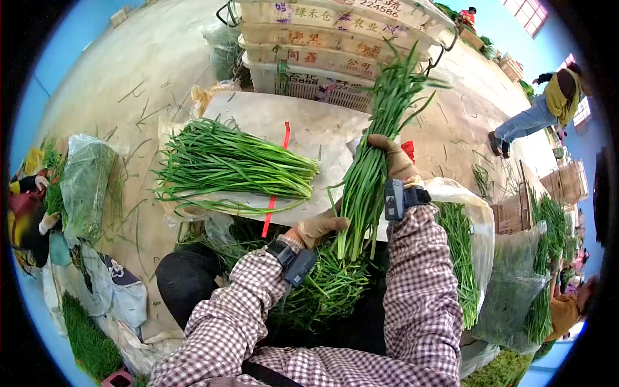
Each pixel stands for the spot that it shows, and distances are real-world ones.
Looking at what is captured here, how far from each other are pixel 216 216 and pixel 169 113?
0.832 metres

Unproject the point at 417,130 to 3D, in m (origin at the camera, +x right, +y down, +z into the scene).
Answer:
(0.674, -0.420, 1.042)

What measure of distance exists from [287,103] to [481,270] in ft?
3.179

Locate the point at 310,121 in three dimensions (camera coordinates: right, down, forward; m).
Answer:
(0.005, -0.243, 0.590)

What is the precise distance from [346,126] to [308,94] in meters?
0.288

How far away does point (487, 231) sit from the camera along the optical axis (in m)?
0.507

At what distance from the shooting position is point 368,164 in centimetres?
35.7

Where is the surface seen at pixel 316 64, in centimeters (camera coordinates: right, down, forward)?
(2.9, -47.9, 59.3)

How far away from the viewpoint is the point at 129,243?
0.700 meters

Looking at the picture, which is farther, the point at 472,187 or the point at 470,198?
the point at 472,187

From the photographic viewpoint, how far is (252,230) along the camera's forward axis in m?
0.610

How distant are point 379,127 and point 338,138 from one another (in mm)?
228

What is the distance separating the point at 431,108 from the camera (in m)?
1.144

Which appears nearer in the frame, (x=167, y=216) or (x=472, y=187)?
(x=167, y=216)

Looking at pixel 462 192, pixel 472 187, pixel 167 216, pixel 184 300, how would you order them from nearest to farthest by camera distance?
pixel 184 300
pixel 462 192
pixel 167 216
pixel 472 187

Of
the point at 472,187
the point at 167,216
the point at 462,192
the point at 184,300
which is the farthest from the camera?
the point at 472,187

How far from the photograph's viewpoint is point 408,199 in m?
0.317

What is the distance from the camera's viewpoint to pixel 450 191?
50.4 centimetres

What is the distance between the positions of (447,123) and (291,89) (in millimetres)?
1205

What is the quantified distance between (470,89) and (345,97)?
1970 mm

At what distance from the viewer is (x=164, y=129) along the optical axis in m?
0.613

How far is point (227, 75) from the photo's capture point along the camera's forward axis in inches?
34.04

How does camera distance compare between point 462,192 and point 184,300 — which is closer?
point 184,300
